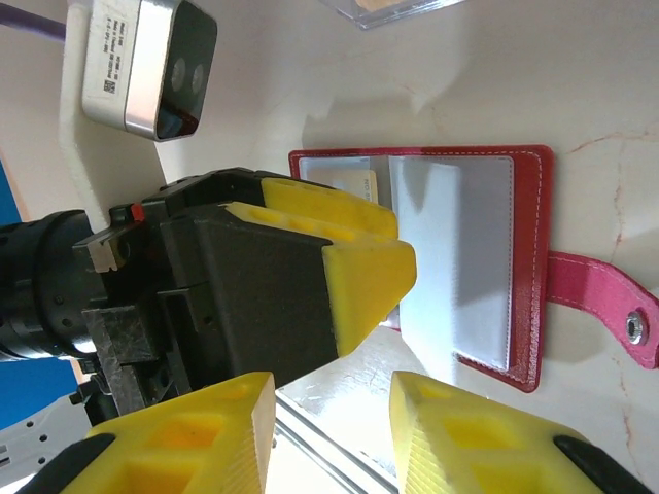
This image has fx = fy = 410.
Q: left or right of the gripper, the card holder at pixel x=527, y=258?
A: Right
Q: What's the remaining forward stroke to the card holder at pixel x=527, y=258 in cm?
A: Approximately 6.8 cm
